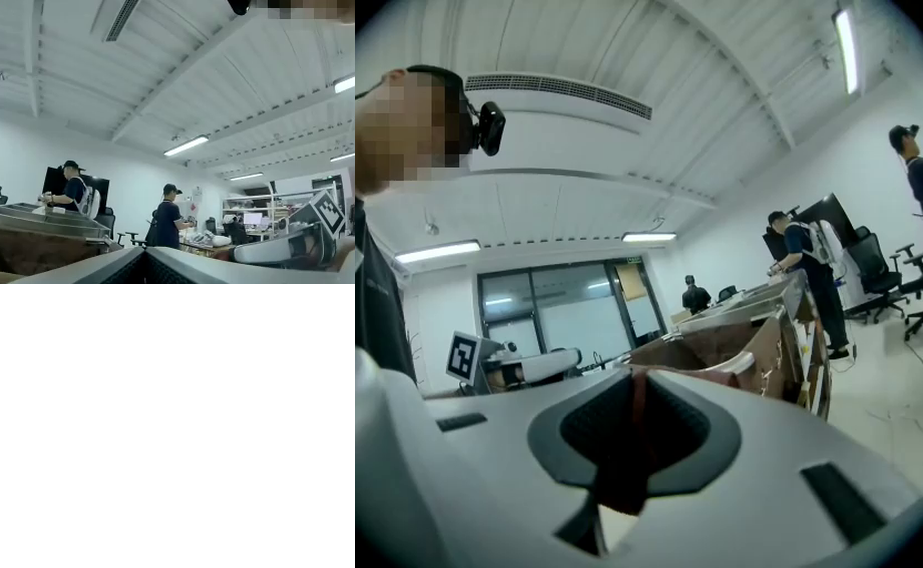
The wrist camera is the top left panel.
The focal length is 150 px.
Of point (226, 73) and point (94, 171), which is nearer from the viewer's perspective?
point (226, 73)

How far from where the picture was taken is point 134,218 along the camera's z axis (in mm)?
3225

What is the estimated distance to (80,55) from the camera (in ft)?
5.545

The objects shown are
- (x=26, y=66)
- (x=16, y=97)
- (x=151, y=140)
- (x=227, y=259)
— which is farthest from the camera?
(x=151, y=140)

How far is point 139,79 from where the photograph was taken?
2238mm

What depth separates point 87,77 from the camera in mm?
2054

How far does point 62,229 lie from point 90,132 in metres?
3.473

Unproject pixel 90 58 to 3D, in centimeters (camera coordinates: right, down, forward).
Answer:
(-110.2, -118.2, 176.6)

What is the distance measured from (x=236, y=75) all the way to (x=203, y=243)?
8.722 ft

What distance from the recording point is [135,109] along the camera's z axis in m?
2.843

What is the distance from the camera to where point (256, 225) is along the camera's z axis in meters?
4.227

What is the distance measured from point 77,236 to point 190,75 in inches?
83.92

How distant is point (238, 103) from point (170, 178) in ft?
9.157

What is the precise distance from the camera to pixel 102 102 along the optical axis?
8.529ft

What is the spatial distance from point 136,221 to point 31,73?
3.611 m

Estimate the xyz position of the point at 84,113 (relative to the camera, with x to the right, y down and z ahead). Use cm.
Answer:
(-191.1, -68.6, 284.0)

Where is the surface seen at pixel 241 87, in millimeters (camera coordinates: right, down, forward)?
(1011, -854, 2350)

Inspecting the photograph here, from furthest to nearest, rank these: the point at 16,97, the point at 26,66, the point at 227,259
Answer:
the point at 16,97, the point at 26,66, the point at 227,259

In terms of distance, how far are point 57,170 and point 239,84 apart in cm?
331.2

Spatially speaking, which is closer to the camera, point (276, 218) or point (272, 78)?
point (272, 78)

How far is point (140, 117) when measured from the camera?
113.05 inches

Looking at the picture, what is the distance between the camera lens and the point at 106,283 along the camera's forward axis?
0.044 meters

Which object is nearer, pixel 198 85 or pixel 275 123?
pixel 198 85
